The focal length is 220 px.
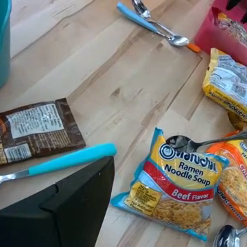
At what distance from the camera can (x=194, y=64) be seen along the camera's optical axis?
43.8cm

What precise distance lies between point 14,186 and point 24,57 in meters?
0.18

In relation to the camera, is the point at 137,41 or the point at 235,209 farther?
the point at 137,41

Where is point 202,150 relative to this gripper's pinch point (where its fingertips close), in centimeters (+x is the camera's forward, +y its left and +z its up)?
(25.0, -10.2, -2.4)

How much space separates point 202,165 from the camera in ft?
0.91

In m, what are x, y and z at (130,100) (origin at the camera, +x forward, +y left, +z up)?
(0.366, -0.012, 0.037)

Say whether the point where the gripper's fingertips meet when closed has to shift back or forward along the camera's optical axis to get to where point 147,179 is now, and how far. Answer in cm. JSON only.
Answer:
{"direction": "forward", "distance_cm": 17.2}

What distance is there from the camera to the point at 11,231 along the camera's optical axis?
1.93 inches

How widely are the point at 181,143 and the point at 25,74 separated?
0.814 ft

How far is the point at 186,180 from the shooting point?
272mm

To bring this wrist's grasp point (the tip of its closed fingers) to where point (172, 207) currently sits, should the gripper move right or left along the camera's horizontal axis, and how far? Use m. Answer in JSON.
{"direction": "right", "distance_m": 0.033}

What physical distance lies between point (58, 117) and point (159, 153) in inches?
5.77

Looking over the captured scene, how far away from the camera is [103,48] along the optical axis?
394mm

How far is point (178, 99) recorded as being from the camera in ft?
1.28

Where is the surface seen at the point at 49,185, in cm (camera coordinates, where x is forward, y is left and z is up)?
(28.9, 8.8, -7.5)

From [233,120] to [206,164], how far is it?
16.8cm

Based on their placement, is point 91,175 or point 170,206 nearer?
point 91,175

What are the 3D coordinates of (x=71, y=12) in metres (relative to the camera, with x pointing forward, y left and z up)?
(0.406, 0.088, 0.192)

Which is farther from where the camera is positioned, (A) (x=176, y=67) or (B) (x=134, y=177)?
(A) (x=176, y=67)

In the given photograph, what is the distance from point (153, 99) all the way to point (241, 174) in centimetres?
18.7

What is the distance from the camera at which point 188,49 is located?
450 mm

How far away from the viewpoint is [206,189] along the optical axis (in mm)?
278

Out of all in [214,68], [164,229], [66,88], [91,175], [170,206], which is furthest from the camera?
[214,68]

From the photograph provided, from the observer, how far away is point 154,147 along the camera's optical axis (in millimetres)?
283

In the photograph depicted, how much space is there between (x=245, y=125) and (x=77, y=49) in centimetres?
33.8

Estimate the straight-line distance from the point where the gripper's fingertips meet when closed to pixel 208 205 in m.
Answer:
0.21

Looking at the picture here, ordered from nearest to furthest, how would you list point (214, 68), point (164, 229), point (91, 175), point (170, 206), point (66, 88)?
point (91, 175) → point (170, 206) → point (164, 229) → point (66, 88) → point (214, 68)
